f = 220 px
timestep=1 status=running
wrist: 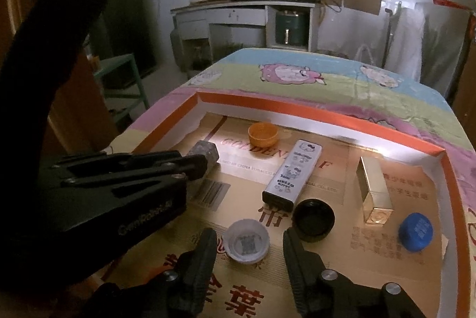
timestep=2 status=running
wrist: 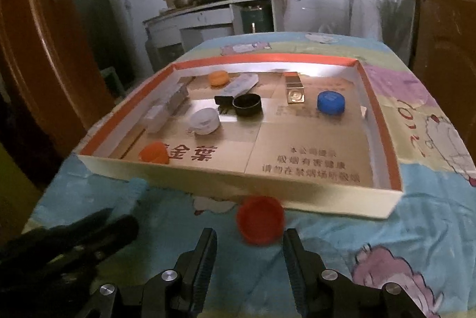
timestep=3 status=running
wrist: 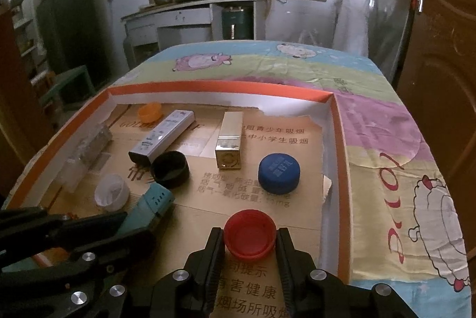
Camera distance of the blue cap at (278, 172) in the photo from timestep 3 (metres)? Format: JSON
{"answer_m": 0.146}

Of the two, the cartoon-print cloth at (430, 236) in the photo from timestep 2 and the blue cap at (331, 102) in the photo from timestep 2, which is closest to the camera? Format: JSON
{"answer": "cartoon-print cloth"}

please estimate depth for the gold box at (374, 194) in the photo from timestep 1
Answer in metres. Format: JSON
{"answer_m": 0.144}

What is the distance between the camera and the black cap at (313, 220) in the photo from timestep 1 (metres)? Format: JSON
{"answer_m": 0.144}

